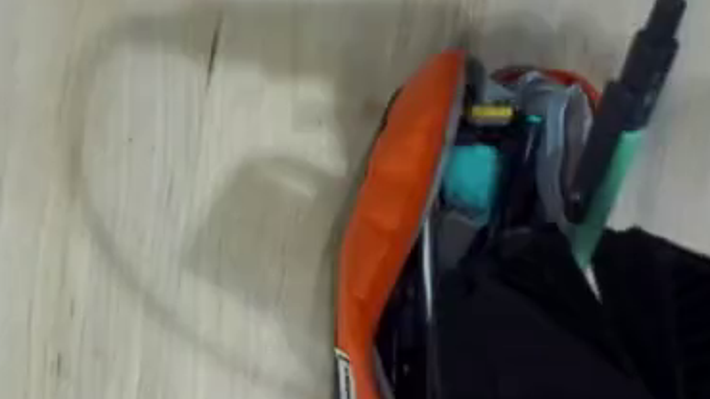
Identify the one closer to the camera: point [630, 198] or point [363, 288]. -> point [363, 288]
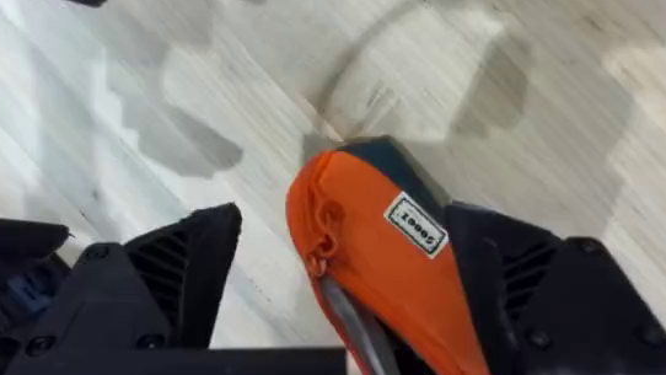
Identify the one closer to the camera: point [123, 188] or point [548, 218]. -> point [548, 218]
